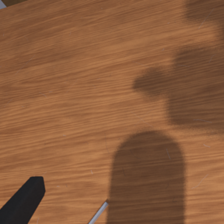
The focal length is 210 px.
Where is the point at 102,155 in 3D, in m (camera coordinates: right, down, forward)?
(-0.010, 0.049, 0.242)

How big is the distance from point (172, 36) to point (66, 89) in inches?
6.68

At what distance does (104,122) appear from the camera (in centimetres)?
26.4

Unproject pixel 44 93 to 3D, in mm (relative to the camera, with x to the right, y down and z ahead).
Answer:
(-99, -28, 330)

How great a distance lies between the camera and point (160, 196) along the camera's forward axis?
0.198m

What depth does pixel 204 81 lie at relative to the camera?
243 millimetres

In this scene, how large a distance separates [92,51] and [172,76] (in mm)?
142

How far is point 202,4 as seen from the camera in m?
0.310

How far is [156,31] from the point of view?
12.41 inches

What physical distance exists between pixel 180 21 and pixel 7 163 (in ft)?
1.001

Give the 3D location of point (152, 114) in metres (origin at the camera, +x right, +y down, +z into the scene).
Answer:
(0.047, 0.004, 0.245)

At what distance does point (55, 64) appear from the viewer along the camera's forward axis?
1.167ft

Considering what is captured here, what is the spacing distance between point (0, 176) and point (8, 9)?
1.345 feet

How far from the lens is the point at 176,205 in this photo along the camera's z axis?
7.43 inches

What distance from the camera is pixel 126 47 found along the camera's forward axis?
319 millimetres

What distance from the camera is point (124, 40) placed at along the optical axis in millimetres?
329
